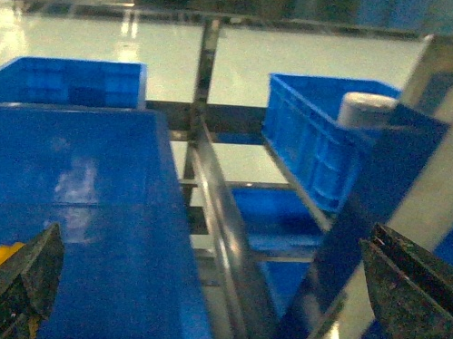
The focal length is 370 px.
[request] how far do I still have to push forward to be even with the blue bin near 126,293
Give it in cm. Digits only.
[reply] 23.9
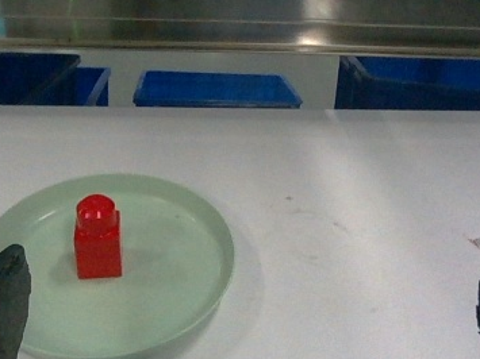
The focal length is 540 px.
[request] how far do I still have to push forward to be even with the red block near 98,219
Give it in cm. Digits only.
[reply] 20.8
